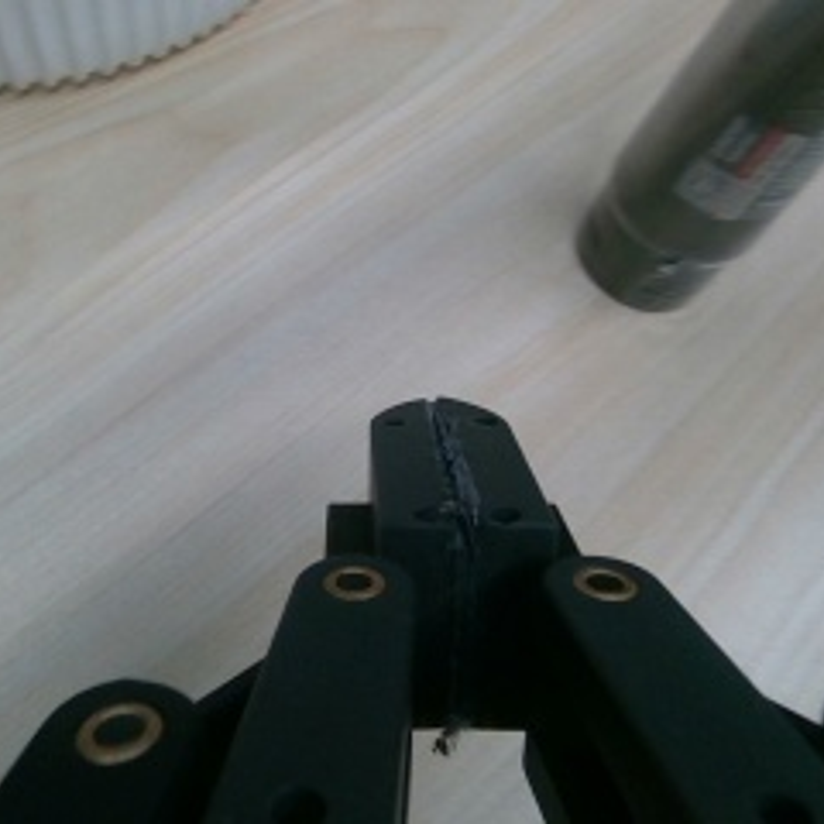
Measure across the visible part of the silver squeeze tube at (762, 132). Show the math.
Actual span ≈ 3.5 cm
Edge pixels: (684, 66), (813, 174)
Span in the image = √((813 - 684)² + (174 - 66)²) = 168 px
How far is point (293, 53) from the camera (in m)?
0.22
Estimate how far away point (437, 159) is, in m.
0.21
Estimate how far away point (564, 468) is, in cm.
17.3
